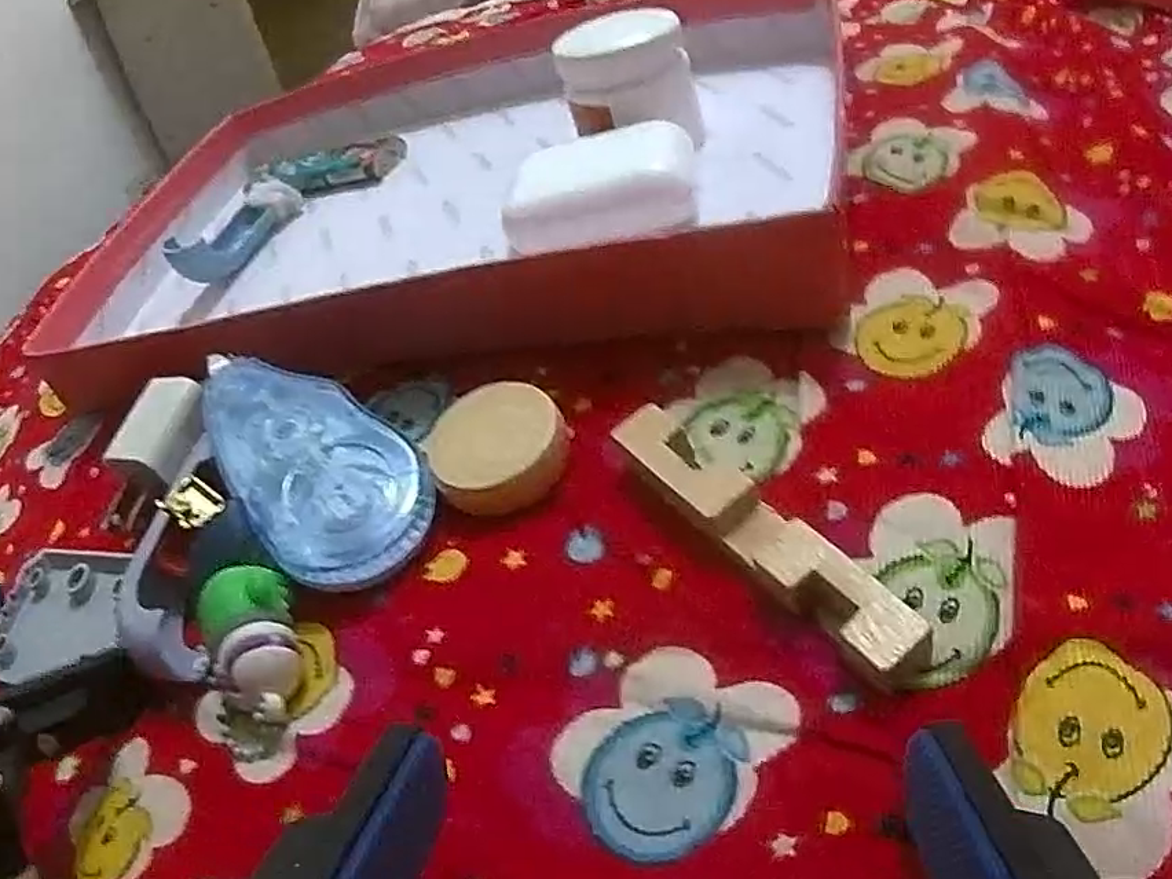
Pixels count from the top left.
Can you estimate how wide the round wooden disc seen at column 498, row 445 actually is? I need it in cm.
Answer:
3.0 cm.
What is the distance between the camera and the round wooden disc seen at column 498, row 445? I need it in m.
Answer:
0.177 m.
